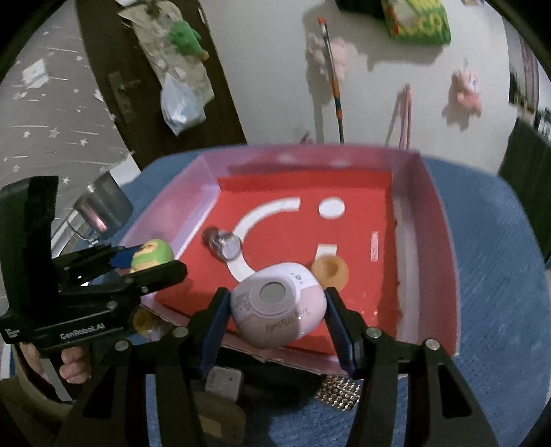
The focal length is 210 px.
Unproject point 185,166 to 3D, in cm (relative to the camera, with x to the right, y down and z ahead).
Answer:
(-22.4, -17.9, 46.8)

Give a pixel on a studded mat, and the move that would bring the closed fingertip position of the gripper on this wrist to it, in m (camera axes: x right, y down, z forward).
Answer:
(339, 392), offset (0.042, 0.067, -0.020)

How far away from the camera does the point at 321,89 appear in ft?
3.103

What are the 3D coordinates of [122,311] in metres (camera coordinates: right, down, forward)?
(-0.089, 0.042, 0.093)

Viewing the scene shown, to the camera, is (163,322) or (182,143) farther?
(182,143)

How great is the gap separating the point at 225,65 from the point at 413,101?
3.703ft

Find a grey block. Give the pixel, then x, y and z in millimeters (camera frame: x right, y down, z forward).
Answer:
(224, 380), at (-40, 111, 134)

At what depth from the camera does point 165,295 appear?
0.723 ft

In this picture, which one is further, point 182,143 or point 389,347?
point 182,143

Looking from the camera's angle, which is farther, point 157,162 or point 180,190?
point 157,162

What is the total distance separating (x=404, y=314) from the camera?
148mm

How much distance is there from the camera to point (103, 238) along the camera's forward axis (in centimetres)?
35.9

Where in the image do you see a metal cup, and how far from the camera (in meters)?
(103, 206), 0.327 meters

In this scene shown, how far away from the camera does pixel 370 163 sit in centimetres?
22.8

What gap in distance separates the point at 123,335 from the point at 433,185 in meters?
0.379

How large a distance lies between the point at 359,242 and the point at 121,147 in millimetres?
833

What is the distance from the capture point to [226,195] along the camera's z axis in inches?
12.80

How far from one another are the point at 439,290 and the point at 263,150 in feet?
0.846

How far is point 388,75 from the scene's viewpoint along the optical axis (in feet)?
2.359

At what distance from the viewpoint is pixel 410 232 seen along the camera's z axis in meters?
0.198
